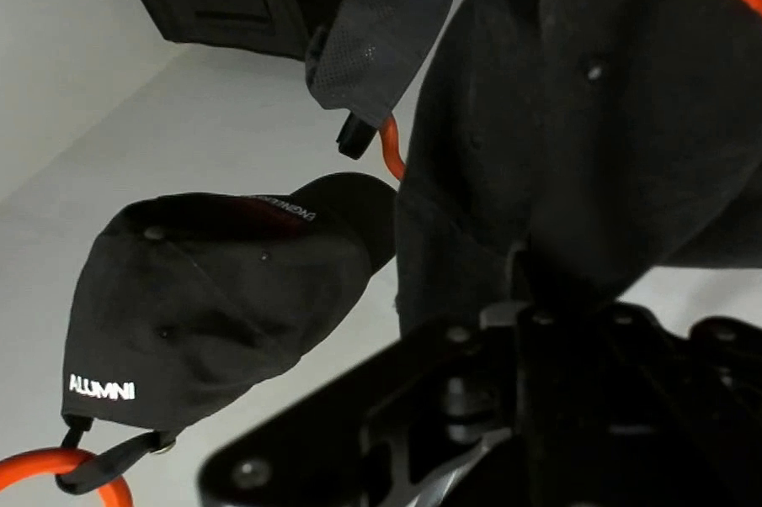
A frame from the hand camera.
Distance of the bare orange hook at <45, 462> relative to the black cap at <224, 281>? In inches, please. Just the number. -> 5.8
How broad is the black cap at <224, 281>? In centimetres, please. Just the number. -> 14.1
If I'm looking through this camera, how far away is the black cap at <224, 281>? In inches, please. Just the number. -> 14.3
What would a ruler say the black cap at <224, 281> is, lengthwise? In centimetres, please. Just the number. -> 28.0
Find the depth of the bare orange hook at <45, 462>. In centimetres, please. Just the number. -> 35.9
